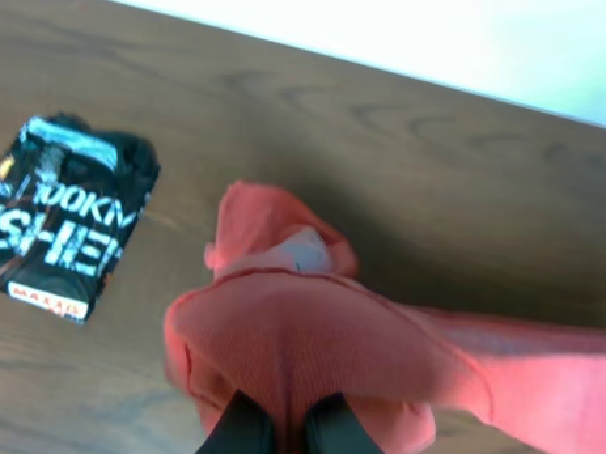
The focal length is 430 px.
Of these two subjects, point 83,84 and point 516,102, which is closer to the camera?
point 83,84

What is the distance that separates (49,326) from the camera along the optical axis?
455 millimetres

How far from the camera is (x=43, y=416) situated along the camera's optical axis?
1.386ft

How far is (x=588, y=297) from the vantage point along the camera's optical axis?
62.6 cm

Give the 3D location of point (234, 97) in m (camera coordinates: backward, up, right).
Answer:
(-0.624, 0.192, -0.101)

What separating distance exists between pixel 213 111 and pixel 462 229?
0.40m

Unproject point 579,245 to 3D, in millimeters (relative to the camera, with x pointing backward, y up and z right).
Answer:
(-659, -28, 421)

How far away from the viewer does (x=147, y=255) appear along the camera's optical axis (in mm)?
508

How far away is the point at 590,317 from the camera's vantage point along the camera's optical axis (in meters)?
0.61

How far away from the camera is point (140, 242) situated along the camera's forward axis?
0.51 meters

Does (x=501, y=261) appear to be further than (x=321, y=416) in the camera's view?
Yes

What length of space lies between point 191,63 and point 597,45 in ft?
1.93

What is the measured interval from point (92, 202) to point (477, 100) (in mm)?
620

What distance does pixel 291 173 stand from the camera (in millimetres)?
595

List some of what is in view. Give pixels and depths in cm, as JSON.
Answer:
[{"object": "black shirt", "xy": [42, 215], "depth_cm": 46.5}]

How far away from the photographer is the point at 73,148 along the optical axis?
0.49 metres

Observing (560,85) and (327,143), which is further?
(560,85)

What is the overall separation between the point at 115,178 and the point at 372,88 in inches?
16.44
